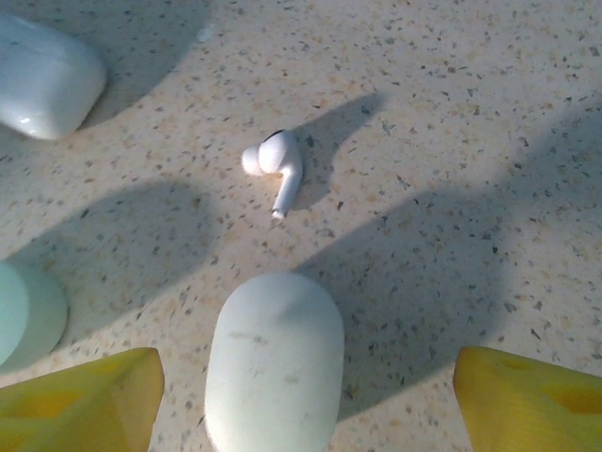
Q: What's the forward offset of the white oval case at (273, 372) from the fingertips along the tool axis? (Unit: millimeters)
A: about 8 millimeters
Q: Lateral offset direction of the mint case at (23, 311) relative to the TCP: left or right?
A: left
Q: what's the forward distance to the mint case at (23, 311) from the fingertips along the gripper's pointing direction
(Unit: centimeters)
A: about 2.6 centimeters
